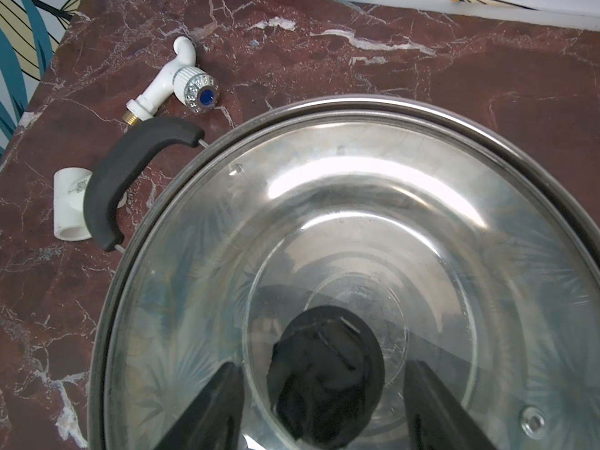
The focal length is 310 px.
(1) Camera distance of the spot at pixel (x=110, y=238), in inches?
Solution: Maybe 7.3 inches.
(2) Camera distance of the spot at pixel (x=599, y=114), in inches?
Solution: Maybe 9.4 inches.
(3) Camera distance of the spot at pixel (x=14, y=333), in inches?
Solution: Maybe 13.2 inches.
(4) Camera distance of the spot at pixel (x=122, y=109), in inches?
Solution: Maybe 14.1 inches.
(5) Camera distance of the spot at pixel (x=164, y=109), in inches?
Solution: Maybe 13.5 inches.
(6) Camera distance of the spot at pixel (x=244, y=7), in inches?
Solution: Maybe 13.6 inches.
